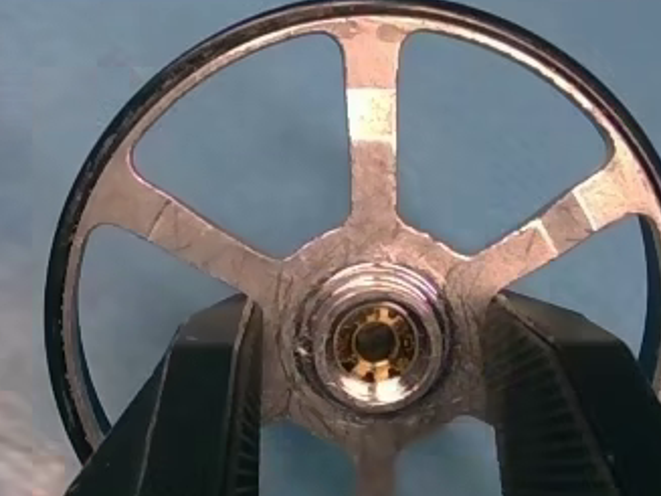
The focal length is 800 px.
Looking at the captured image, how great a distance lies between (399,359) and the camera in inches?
3.86

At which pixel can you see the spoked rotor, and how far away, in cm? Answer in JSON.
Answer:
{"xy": [372, 331], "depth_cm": 9.8}

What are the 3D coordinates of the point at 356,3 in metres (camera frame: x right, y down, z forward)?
(0.003, -0.029, 0.094)

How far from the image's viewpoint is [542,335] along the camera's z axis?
8.3 cm

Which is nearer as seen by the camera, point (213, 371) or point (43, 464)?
point (213, 371)

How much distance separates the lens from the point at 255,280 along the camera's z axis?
0.097 metres

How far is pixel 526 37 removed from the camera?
0.098 metres

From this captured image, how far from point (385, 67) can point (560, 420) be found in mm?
45

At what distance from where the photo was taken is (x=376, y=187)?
0.098 m

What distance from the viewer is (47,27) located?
187 millimetres

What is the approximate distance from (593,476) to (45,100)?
0.494 ft

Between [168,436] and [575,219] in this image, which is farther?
[575,219]

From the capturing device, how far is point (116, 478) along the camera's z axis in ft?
0.221

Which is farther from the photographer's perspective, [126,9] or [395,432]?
[126,9]

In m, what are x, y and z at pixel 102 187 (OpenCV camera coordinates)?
(-0.027, -0.007, 0.095)

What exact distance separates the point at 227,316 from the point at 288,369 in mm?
15

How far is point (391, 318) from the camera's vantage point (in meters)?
0.098

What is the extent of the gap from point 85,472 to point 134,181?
38mm
